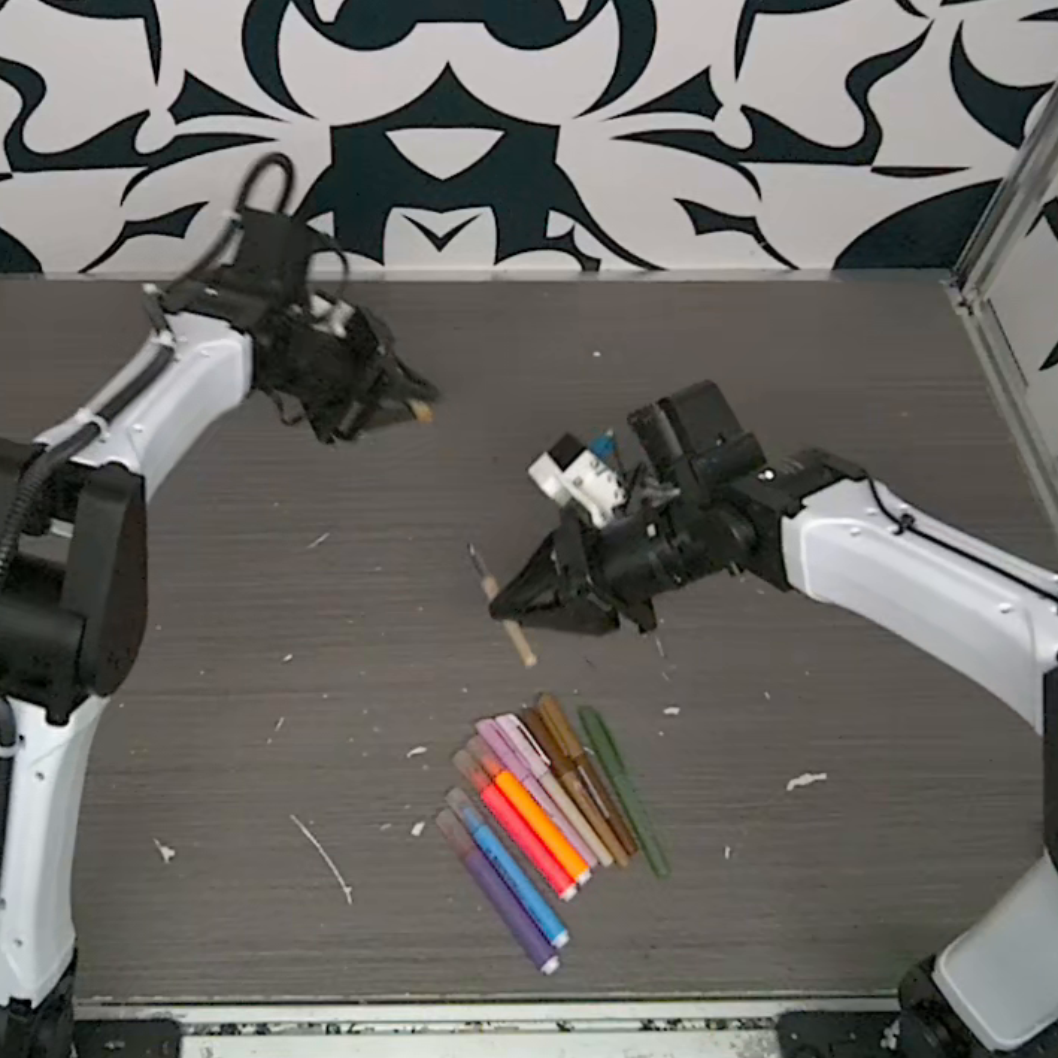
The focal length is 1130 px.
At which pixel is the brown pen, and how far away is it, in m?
(529, 717), 0.909 m
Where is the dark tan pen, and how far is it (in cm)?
(557, 721), 90.5 cm
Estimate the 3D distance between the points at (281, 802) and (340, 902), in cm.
8.8
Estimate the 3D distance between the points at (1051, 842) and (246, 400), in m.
0.510
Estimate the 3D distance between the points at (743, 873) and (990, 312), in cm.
74.0
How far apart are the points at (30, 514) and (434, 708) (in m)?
0.423
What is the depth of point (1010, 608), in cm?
52.4
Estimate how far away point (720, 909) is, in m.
0.824
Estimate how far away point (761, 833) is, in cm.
86.0
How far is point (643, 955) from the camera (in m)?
0.804
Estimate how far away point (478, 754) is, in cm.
88.9
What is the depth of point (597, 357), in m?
1.176
